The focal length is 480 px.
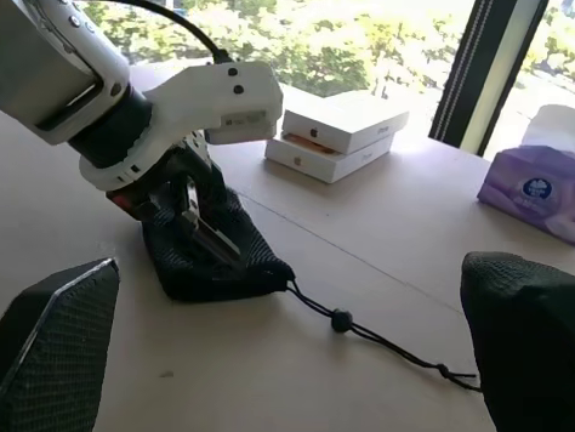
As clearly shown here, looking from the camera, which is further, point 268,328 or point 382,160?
point 382,160

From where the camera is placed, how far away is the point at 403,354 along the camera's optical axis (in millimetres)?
321

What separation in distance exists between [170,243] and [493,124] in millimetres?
737

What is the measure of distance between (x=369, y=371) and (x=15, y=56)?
0.27m

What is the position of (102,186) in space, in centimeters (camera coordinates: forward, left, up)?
(30.2, 11.8, 1.9)

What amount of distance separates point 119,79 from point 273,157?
12.10 inches

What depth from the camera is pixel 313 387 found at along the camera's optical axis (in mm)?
287

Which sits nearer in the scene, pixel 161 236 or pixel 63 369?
pixel 63 369

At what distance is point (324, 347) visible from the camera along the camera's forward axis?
31.7cm

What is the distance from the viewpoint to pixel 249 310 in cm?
33.6

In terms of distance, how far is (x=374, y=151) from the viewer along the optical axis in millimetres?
596

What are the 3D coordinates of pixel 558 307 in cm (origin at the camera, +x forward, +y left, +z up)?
(7.0, -3.8, -1.3)

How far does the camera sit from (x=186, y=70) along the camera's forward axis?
0.30m

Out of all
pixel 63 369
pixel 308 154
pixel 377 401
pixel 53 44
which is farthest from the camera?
pixel 308 154

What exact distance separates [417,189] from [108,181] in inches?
14.54

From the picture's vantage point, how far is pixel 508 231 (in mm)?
510

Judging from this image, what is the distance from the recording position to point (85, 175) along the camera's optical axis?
30.7cm

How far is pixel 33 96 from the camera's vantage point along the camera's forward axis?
23.8 centimetres

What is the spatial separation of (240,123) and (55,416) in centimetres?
25.1

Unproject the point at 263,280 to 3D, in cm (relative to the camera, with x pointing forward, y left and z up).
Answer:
(34.3, 1.7, -4.7)

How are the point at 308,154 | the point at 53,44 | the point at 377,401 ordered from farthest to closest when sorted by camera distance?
the point at 308,154, the point at 377,401, the point at 53,44

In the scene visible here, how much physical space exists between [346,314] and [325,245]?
102 mm

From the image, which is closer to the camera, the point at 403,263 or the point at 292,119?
the point at 403,263
